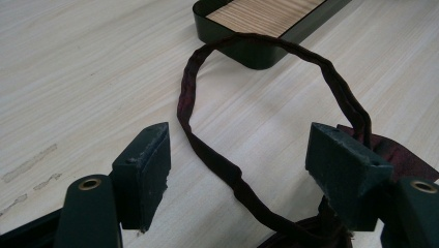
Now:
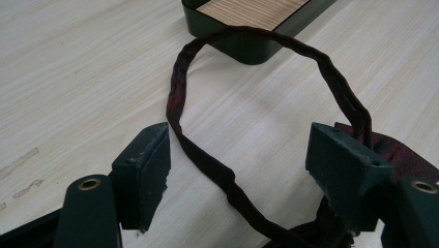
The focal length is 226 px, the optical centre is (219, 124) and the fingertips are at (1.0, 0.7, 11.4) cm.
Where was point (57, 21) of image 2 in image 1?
[74, 26]
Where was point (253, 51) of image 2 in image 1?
[259, 56]
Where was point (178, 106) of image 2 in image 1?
[188, 107]
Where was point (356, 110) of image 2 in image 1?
[357, 112]
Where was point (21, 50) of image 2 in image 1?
[41, 53]
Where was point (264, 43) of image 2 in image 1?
[270, 50]
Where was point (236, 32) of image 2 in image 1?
[244, 39]
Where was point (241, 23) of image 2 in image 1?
[249, 30]
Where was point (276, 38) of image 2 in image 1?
[282, 45]
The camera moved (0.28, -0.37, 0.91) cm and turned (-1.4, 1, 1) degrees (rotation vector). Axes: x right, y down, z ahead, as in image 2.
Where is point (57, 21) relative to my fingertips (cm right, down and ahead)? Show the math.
Same point in image 1: (74, 26)
Lens distortion: small
With the camera's turn undone = (74, 26) rotated by (1.4, -1, -1) degrees = (65, 21)
Parallax in x = 65 - 57 = 8 px, too small to triangulate
Estimated depth ≈ 25.3 cm
Right of the camera ≈ -18.4 cm
Down from the camera ≈ -11.7 cm
From the fingertips = (right, down, depth) - fingertips = (-18.4, -11.7, 25.3) - (1.0, 0.7, 11.4) = (-19.4, -12.4, 13.9) cm
Between the fingers? no
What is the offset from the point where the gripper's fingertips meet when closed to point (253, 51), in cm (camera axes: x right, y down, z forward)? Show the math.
Same point in image 1: (259, 56)
Lens distortion: small
With the camera's turn undone = (259, 56) rotated by (1.4, -1, -1) degrees = (254, 49)
Parallax in y = 49 - 51 = -2 px, too small to triangulate
Estimated depth ≈ 18.5 cm
Right of the camera = (x - centre x) * depth / focal length = (253 - 219) * 18.5 / 226 = 2.8 cm
Down from the camera = (y - centre y) * depth / focal length = (51 - 124) * 18.5 / 226 = -6.0 cm
From the fingertips = (right, down, depth) - fingertips = (2.8, -6.0, 18.5) - (1.0, 0.7, 11.4) = (1.8, -6.7, 7.1) cm
Between the fingers? no
